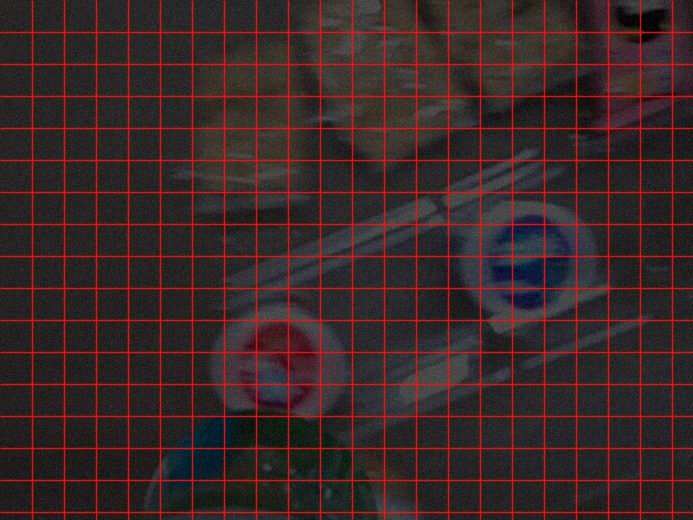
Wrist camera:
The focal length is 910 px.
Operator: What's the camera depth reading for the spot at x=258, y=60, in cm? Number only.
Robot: 55.8
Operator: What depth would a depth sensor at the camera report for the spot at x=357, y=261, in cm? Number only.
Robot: 59.2
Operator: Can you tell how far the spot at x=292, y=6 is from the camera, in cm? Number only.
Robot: 58.4
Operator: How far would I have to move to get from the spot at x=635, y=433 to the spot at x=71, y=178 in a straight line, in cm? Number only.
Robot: 40.4
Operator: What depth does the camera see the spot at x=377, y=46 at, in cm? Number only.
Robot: 55.3
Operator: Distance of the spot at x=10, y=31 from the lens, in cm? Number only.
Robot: 57.7
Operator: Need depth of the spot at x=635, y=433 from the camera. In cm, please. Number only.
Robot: 60.6
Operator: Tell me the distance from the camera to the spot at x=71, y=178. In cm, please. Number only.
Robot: 58.2
